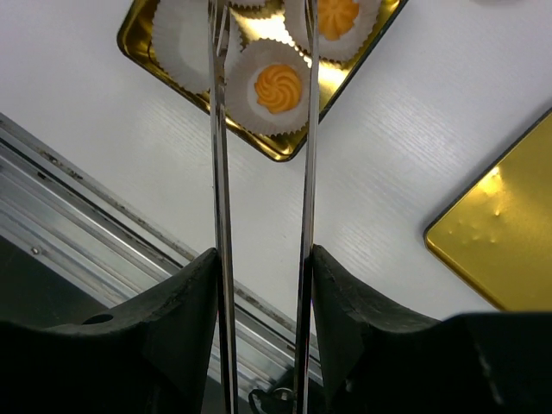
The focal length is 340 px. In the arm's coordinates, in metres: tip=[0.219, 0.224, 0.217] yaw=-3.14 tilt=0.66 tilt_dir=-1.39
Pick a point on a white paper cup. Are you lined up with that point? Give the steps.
White paper cup: at (263, 53)
Going straight down, the gripper lands at: (299, 185)
Offset right in the image: about -0.028 m
Offset up in the image: about 0.115 m
Image right, in the arm's axes = (cos(yaw), sin(yaw)) = (cos(-3.14), sin(-3.14)) = (-1.000, -0.002)
Image up, in the arm's axes = (-sin(yaw), cos(yaw)) = (0.002, -1.000)
Move = offset right * image right + offset up * image up = -0.028 * (-1.000, -0.002) + 0.115 * (0.002, -1.000) = (0.028, -0.115) m
Target = tip + move = (0.219, 0.224) + (0.028, -0.115) = (0.247, 0.109) m
Length of the move = sqrt(0.028^2 + (-0.115)^2) = 0.118 m
Lined up (within 0.02 m)? 0.118 >= 0.02, so no
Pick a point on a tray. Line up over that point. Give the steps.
Tray: at (134, 34)
Going straight down, the gripper lands at: (299, 185)
Offset right in the image: about -0.131 m
Offset up in the image: about 0.132 m
Image right, in the arm's axes = (cos(yaw), sin(yaw)) = (cos(-3.14), sin(-3.14)) = (-1.000, -0.002)
Image up, in the arm's axes = (-sin(yaw), cos(yaw)) = (0.002, -1.000)
Move = offset right * image right + offset up * image up = -0.131 * (-1.000, -0.002) + 0.132 * (0.002, -1.000) = (0.131, -0.132) m
Target = tip + move = (0.219, 0.224) + (0.131, -0.132) = (0.350, 0.092) m
Length of the move = sqrt(0.131^2 + (-0.132)^2) = 0.186 m
Lined up to begin with (within 0.02 m)? 0.186 >= 0.02, so no
